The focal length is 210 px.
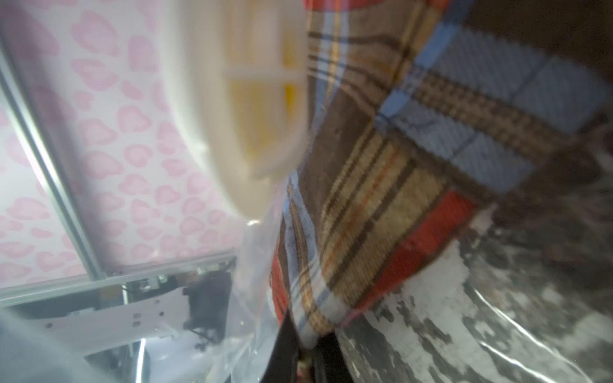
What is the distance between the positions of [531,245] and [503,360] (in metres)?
0.053

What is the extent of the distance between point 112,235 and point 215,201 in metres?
0.277

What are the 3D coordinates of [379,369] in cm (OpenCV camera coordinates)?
(6.1, 13.2, 17.1)

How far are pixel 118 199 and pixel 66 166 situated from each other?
115mm

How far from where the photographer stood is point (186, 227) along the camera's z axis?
0.667 metres

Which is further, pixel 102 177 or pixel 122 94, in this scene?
pixel 102 177

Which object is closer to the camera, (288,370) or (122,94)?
(288,370)

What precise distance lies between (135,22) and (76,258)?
58.3 centimetres

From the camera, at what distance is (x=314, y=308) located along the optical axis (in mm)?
73

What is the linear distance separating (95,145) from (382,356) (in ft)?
2.089

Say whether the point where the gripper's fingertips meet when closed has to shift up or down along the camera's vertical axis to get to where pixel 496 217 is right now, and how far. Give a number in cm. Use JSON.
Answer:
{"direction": "up", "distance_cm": 4.0}

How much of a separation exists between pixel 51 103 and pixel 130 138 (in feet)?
0.406

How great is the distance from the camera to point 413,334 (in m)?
0.141

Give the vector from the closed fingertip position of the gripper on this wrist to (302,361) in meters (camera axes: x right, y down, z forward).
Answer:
(-0.001, 0.002, -0.024)

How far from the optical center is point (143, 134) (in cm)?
49.3

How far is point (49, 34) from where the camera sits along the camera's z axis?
0.359 m

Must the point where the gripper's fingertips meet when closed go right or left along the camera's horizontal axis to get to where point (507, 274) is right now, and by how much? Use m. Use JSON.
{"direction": "right", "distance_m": 0.090}

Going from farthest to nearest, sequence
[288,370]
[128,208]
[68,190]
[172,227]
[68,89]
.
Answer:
[172,227] > [128,208] > [68,190] > [68,89] > [288,370]

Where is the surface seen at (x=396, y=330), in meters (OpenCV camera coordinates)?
(0.066, 0.093, 0.154)

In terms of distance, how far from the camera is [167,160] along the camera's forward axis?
1.776 feet

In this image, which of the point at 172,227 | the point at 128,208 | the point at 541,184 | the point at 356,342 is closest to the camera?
the point at 541,184

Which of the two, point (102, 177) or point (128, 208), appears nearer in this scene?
point (102, 177)

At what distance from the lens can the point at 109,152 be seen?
48.6 centimetres

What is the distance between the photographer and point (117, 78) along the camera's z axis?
0.424 m

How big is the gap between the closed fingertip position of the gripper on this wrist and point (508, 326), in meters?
0.092

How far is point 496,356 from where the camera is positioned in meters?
0.101

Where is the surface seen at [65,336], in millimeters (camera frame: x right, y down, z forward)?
(-284, 161, 256)
